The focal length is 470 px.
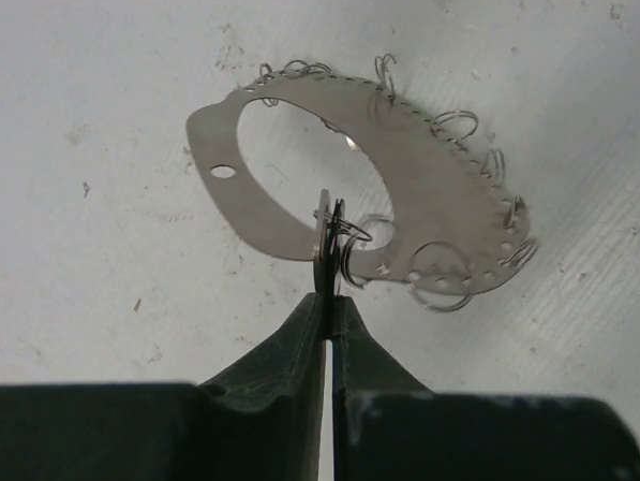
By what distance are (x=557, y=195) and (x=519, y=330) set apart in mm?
78

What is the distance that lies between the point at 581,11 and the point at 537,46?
24 millimetres

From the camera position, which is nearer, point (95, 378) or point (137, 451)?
point (137, 451)

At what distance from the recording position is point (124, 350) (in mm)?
370

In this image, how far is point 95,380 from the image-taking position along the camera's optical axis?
38.9 cm

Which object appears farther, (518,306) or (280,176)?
(280,176)

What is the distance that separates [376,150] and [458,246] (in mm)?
67

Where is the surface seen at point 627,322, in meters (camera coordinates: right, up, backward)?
(0.164, -0.044, -0.235)

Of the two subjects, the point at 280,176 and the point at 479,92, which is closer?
the point at 479,92

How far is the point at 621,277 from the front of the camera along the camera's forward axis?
0.232m

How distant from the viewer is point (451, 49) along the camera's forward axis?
240mm

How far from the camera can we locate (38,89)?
34.4cm

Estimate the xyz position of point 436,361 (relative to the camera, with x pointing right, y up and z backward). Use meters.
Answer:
(0.072, -0.074, -0.278)

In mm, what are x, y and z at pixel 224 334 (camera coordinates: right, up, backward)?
(-67, -67, -332)

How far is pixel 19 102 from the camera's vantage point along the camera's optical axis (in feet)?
1.157

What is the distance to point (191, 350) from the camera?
34.6cm

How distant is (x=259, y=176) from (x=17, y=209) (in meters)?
0.217

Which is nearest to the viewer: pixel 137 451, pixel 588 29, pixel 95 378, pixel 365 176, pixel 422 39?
pixel 137 451

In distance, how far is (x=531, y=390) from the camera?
261 mm

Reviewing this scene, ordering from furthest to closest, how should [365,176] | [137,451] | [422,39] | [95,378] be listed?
[95,378] → [365,176] → [422,39] → [137,451]

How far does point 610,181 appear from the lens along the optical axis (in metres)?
0.225

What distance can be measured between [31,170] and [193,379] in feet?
0.658

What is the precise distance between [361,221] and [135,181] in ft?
0.544
